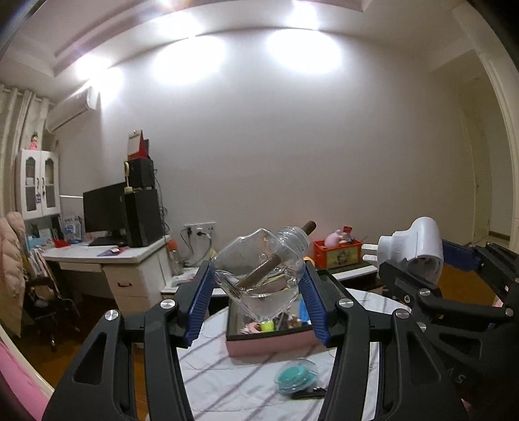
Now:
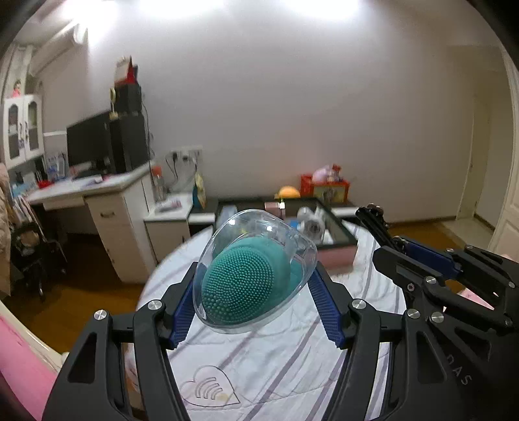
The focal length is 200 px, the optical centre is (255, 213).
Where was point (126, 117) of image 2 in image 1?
[140, 191]
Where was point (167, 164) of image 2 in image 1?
[182, 239]
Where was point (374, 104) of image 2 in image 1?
[375, 157]
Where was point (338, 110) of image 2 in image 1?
[342, 170]
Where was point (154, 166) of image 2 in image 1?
[169, 240]
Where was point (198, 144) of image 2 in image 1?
[211, 219]
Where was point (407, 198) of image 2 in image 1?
hidden
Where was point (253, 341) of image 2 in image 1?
[267, 408]
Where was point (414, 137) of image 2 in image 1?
[418, 179]
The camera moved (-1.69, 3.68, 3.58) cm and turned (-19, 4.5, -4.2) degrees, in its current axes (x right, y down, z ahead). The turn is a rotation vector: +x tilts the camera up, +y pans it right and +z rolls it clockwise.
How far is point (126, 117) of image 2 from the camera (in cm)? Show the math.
Match in image 1: (140, 191)
Lens distortion: too large to triangulate
Estimated depth ≈ 91.7 cm
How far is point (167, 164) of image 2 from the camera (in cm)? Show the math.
Match in image 1: (182, 239)
Lens distortion: too large to triangulate
Estimated depth ≈ 135.0 cm
